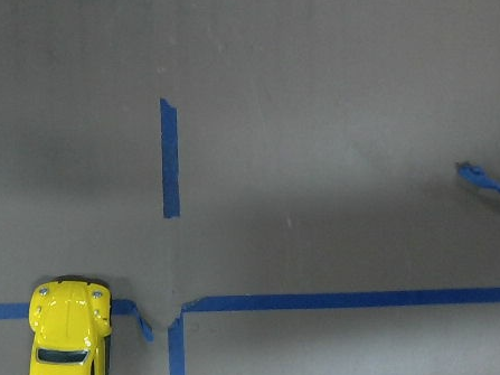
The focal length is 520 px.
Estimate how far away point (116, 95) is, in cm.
31.8
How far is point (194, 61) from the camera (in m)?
0.319
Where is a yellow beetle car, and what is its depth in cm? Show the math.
Position in the image: (69, 307)
Edges: (31, 360), (107, 362)
Apparent span = sqrt((107 - 31)^2 + (362 - 360)^2) = 76 px
Actual span ≈ 4.5 cm
Distance = focal length * actual span / apparent span = 520 * 4.5 / 76 = 30.8 cm
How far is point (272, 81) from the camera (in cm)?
32.2
